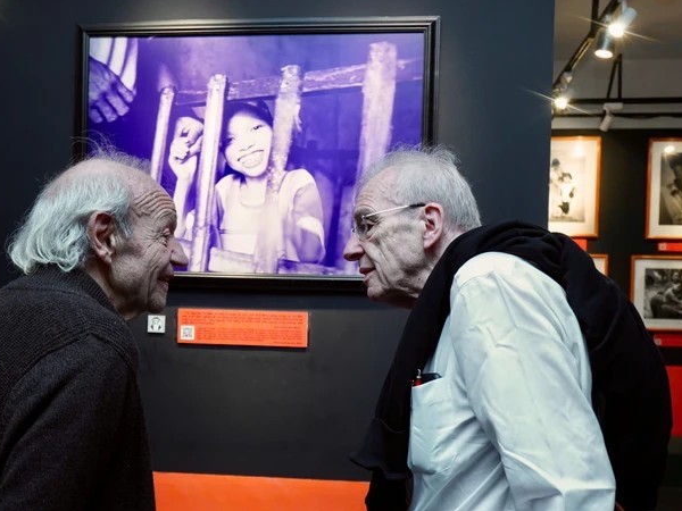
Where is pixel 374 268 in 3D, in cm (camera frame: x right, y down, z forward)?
(8, 3, 161)

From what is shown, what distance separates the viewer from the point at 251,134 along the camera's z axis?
106 inches

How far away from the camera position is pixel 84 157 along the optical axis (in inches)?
111

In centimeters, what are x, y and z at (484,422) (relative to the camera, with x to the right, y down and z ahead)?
(23, 27, 108)

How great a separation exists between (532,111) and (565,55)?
4148 millimetres

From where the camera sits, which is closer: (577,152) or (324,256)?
(324,256)

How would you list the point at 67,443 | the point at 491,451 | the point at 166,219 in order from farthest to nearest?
1. the point at 166,219
2. the point at 491,451
3. the point at 67,443

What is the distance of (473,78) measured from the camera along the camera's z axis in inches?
104

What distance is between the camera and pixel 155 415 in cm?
282

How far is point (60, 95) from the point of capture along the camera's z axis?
9.49ft

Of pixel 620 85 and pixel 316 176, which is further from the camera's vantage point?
pixel 620 85

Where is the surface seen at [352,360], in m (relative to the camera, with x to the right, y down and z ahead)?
(0.05, 0.43, 2.72)

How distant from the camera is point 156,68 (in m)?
2.77

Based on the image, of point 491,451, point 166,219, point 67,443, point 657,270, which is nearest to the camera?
point 67,443

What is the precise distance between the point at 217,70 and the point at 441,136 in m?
0.95

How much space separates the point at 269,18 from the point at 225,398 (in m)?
1.56

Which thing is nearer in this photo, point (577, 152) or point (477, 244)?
point (477, 244)

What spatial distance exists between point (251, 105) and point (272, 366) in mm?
1061

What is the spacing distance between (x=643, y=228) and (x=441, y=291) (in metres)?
5.51

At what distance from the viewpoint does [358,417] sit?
8.92 ft

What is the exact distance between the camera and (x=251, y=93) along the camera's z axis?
2709 millimetres

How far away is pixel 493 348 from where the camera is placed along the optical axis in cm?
107

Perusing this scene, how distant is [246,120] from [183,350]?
3.21 feet
